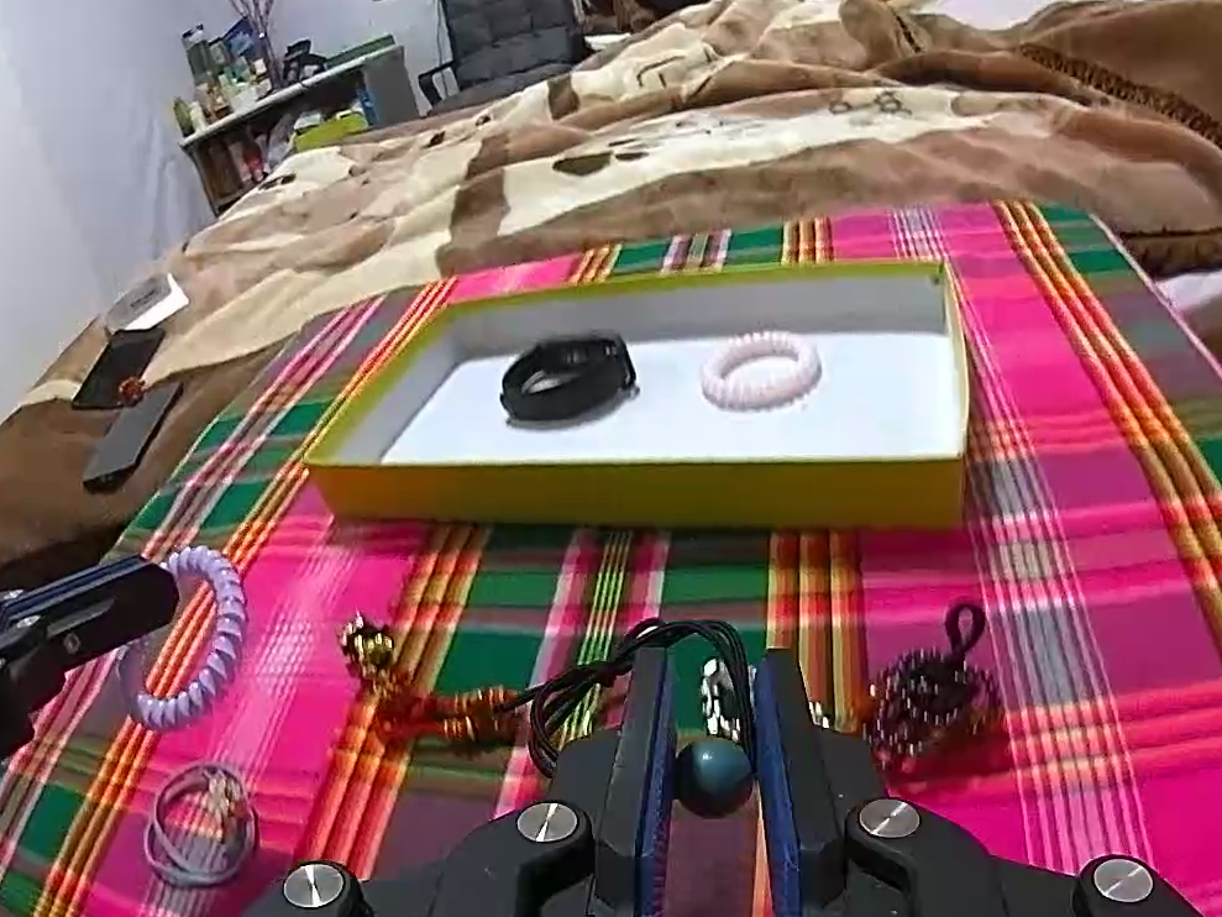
The plaid cloth seen at <1210, 709> should sit in the middle of the final image. Adding canvas is not allowed, only trimming: which side, left or right? left
A card covers exactly one half of the image, right or left. Which half must it be if the part of the plaid cloth seen at <1210, 709> is hidden? right
Does the black wristband fail to be farther from the camera than the teal bead seen at <709, 776>? no
